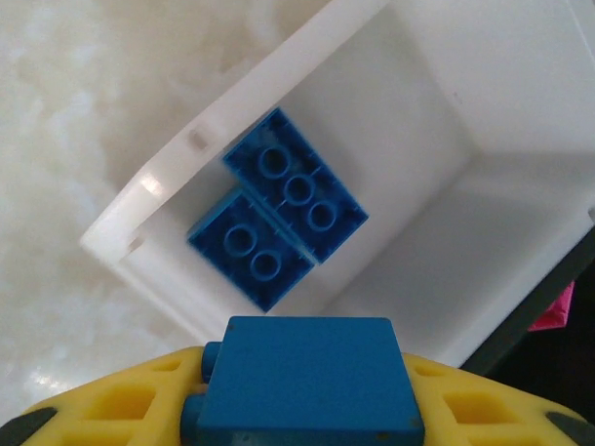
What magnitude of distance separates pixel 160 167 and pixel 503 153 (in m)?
0.172

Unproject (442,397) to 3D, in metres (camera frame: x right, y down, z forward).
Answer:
(0.026, 0.032, 0.068)

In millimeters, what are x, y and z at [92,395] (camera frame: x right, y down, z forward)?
(-37, 31, 67)

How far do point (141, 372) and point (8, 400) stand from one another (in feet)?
0.475

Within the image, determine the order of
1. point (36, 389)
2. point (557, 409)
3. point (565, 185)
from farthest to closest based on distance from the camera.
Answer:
1. point (36, 389)
2. point (565, 185)
3. point (557, 409)

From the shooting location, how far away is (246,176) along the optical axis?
158mm

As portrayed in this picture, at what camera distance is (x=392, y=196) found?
203 mm

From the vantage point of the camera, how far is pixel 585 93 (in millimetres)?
140

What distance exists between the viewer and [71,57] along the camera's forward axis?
0.154 metres

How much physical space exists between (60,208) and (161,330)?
0.234 ft

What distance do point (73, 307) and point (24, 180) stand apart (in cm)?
5.9

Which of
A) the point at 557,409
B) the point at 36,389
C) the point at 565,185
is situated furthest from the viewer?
the point at 36,389

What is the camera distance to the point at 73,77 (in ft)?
0.510

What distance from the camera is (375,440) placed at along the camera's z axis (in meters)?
0.063

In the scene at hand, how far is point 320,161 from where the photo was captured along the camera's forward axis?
164 mm

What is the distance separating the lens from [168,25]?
16.2 centimetres

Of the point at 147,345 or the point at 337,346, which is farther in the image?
the point at 147,345

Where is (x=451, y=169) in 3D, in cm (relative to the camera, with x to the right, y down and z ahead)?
(8.4, -2.9, 21.0)

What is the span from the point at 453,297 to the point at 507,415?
3.37 inches

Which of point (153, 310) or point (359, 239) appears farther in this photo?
point (359, 239)

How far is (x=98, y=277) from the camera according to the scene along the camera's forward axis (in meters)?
0.172

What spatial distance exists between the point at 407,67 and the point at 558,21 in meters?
0.071

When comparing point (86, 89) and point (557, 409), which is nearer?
point (557, 409)
